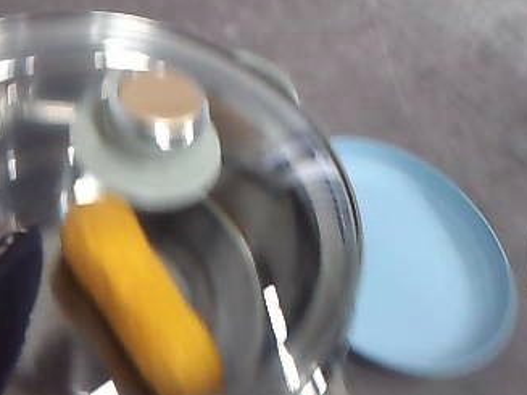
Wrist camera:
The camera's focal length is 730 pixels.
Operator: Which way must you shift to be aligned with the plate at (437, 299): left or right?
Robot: right
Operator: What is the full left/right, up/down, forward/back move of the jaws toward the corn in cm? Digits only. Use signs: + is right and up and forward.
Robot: (-9.1, -13.7, 20.7)
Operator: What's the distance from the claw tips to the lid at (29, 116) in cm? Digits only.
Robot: 30.5
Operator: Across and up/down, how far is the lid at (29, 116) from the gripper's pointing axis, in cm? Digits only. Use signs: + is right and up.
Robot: (-14.3, -7.9)
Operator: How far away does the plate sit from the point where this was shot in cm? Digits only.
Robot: 54.2
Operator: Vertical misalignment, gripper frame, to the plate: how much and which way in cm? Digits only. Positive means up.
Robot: -25.8
